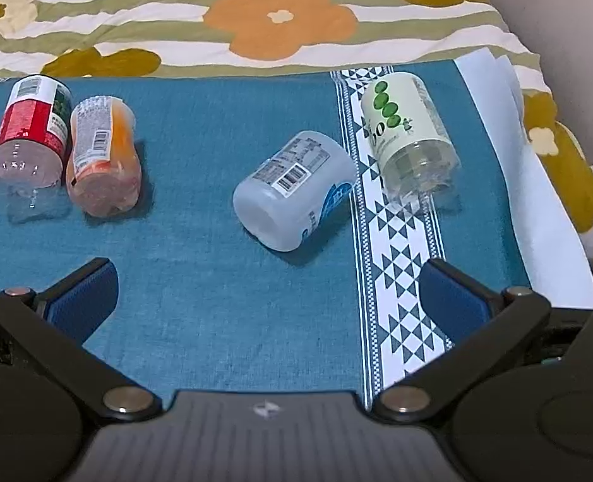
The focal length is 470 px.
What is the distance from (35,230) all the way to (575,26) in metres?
0.99

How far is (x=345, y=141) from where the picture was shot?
16.07 inches

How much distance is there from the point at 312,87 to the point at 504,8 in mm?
885

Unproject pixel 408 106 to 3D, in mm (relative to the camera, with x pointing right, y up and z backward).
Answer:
(88, 102, -348)

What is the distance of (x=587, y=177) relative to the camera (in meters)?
0.56

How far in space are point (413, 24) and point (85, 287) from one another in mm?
844

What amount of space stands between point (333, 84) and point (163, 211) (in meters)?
0.21

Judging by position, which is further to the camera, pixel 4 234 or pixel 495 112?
pixel 495 112

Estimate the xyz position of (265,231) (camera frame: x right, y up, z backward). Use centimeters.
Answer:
(-2.1, 0.7, -32.5)

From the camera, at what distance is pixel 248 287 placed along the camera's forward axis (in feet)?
1.08

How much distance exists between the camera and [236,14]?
81.2 centimetres

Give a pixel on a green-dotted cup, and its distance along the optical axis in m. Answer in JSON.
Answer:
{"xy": [410, 136], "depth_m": 0.334}

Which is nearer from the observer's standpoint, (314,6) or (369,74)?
(369,74)

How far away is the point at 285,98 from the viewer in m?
0.43

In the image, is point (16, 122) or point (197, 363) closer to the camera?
point (197, 363)

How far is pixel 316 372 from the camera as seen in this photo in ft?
0.98

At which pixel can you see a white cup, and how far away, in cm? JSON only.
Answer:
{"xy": [294, 189], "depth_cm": 30.6}

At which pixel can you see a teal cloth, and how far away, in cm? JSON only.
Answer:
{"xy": [195, 287], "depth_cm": 32.8}

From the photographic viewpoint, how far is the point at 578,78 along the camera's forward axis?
0.81 metres

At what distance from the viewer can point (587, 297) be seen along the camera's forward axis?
0.880 feet
